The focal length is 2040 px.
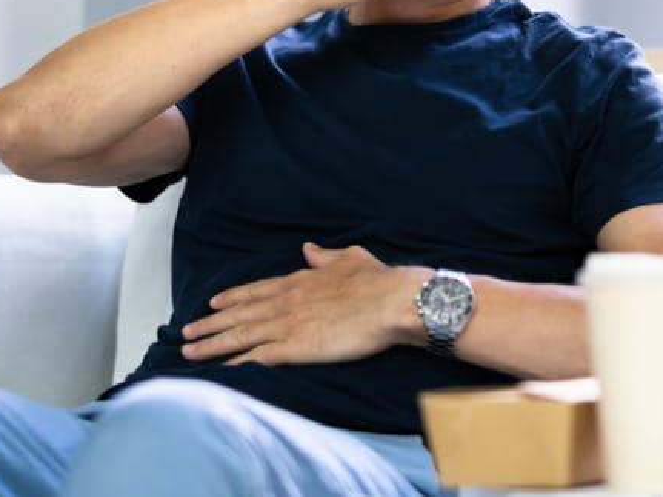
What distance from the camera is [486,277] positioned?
5.75ft

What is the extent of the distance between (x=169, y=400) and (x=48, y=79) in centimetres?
66

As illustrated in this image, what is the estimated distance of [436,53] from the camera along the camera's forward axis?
1956 mm

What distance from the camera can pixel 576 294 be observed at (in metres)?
1.72

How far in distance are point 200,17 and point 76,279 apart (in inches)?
17.4

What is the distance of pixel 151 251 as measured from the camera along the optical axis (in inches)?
85.2

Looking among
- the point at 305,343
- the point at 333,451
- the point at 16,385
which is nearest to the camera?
the point at 333,451

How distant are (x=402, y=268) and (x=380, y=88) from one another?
0.25 meters

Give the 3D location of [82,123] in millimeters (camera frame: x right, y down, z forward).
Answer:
(-227, -114, 1866)

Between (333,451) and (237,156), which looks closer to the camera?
(333,451)

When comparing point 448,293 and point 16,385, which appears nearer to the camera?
point 448,293

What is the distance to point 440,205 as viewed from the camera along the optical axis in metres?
1.84

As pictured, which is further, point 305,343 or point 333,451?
point 305,343

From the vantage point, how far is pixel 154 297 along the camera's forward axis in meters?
2.14

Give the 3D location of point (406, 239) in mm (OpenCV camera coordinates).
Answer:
(68, -8, 1834)

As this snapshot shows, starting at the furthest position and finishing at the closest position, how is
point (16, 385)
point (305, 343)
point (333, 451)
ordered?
1. point (16, 385)
2. point (305, 343)
3. point (333, 451)

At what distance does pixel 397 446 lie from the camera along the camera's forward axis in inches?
67.1

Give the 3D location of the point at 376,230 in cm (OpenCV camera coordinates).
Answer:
(4, -2, 184)

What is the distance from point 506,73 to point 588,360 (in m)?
0.36

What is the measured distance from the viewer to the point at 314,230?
188cm

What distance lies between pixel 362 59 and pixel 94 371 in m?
0.48

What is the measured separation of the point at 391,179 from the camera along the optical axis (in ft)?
6.10

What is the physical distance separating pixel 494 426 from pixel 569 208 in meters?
0.64
